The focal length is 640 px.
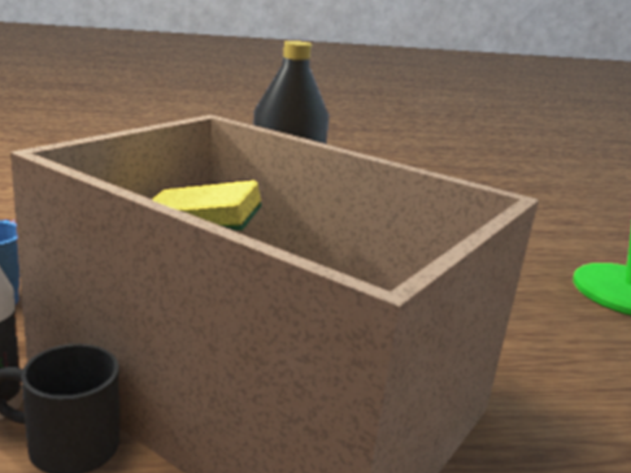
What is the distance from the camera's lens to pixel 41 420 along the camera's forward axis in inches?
18.84

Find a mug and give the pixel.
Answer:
(65,421)

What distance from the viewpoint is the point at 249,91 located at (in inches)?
81.78

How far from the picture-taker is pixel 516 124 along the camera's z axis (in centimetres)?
197.3

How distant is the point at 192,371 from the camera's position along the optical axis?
18.75 inches

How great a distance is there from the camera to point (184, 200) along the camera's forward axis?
2.064 ft

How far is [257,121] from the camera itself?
2.352 feet

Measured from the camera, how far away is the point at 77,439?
19.20 inches

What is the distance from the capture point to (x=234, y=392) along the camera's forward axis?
0.455 meters

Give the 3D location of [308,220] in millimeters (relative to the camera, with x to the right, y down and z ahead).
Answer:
(-9, -18, 692)

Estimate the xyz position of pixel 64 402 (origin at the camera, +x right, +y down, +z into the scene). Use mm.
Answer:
(-190, 125, 471)
